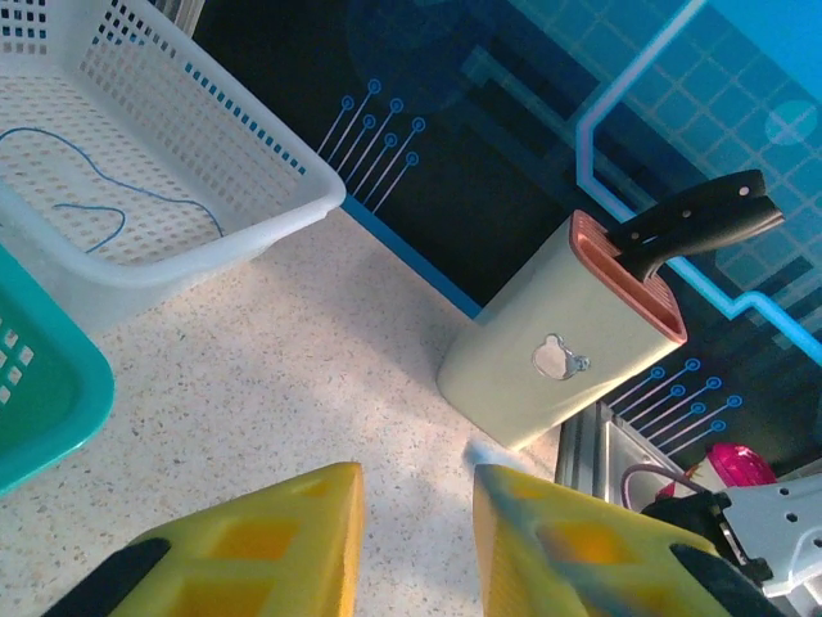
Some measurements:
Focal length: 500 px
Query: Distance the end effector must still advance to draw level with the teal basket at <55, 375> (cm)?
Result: 10.8
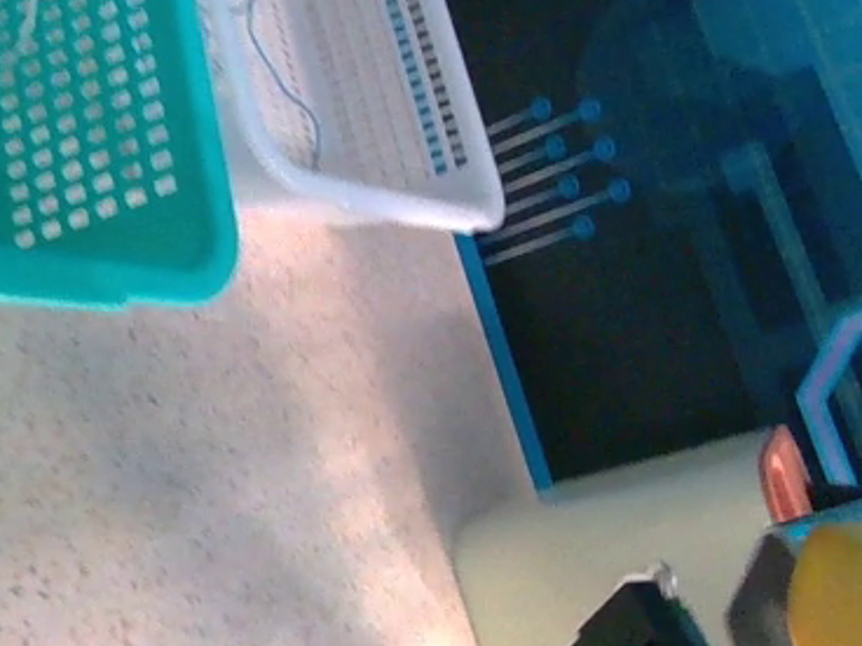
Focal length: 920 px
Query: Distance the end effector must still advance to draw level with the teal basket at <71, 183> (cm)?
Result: 26.8
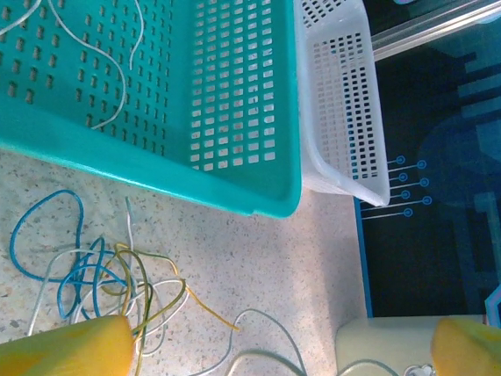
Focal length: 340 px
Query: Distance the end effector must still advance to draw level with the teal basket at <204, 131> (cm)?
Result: 22.3
